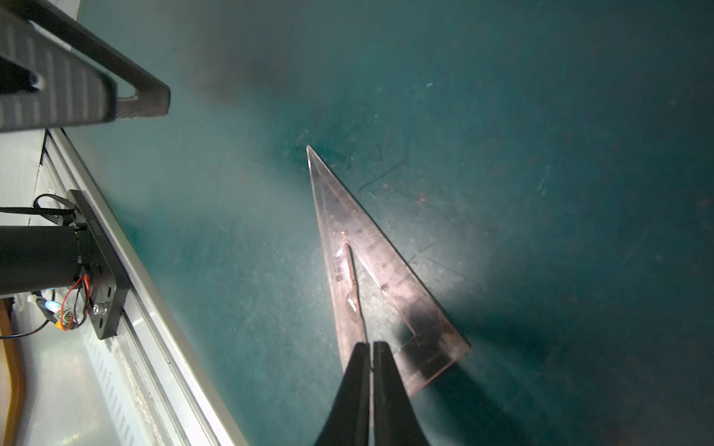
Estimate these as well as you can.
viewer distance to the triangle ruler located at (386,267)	0.12 meters
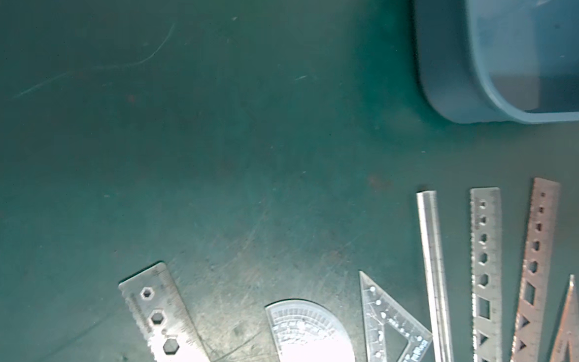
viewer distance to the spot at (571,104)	0.34 meters
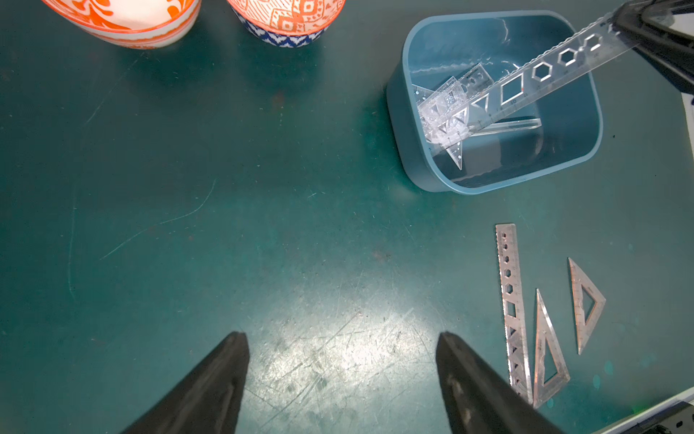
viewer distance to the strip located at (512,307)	0.30 meters
